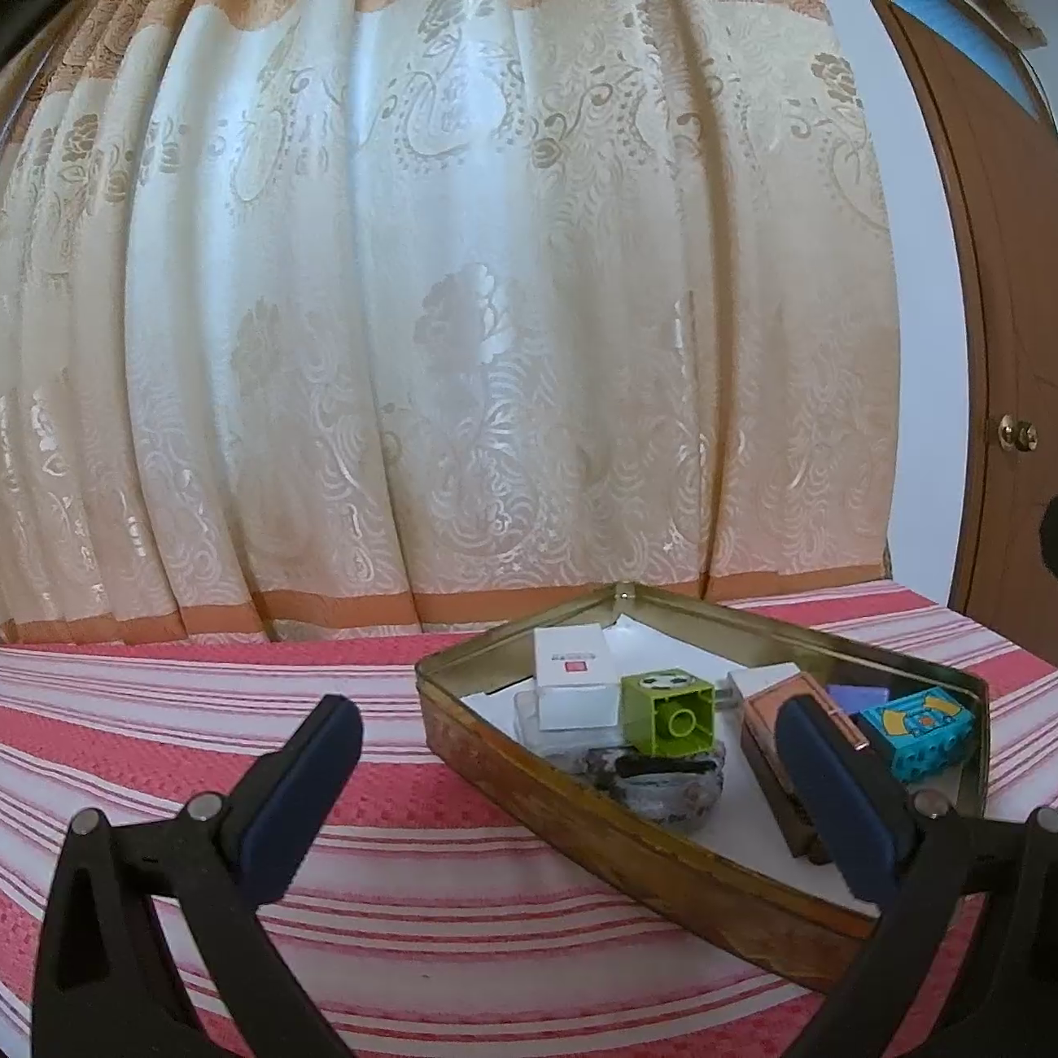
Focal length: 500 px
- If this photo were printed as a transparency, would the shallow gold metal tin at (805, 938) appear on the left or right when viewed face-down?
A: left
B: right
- A: left
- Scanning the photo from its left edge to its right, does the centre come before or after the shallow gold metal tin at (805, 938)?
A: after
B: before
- B: before
